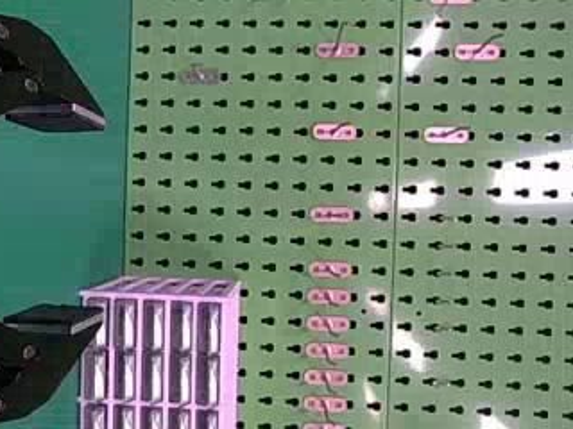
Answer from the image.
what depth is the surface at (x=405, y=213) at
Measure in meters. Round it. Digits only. 0.70
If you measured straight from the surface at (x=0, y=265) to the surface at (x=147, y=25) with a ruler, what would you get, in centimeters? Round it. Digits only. 51
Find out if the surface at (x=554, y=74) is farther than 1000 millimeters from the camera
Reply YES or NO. NO
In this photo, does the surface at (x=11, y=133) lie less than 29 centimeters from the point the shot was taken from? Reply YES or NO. NO
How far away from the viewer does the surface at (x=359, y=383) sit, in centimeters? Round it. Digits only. 71
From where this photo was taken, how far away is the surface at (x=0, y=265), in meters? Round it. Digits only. 0.63
